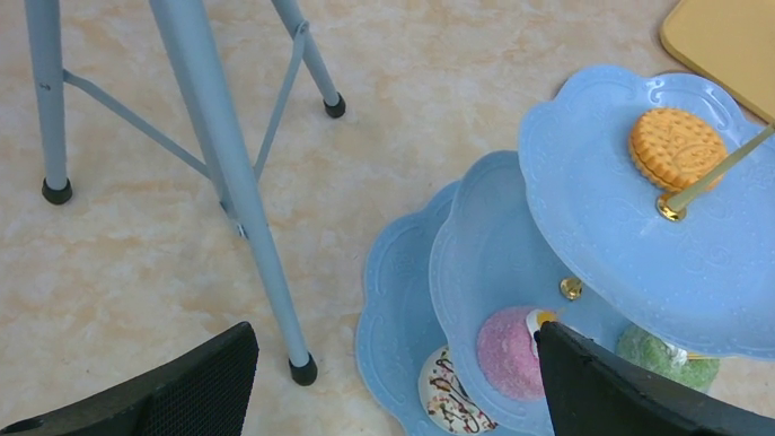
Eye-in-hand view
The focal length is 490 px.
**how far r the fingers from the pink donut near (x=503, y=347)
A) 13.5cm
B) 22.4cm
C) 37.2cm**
A

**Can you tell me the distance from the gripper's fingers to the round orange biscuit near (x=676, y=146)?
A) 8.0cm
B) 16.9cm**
B

